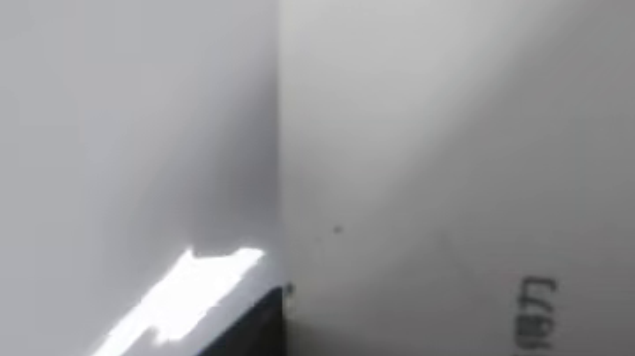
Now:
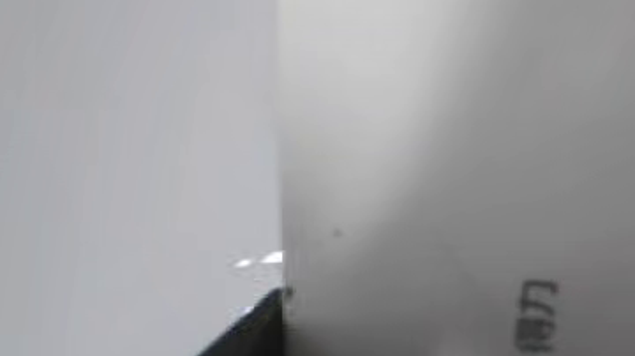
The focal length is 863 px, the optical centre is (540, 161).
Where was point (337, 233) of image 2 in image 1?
moved
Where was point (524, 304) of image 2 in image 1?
moved
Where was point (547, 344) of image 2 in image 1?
moved
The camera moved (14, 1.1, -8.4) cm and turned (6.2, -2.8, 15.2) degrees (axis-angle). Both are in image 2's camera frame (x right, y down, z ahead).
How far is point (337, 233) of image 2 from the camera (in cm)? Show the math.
Same point in image 1: it moved, so can't triangulate
Estimated depth: about 10.2 cm
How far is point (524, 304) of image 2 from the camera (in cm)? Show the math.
Same point in image 1: it moved, so can't triangulate
Estimated depth: about 10.1 cm
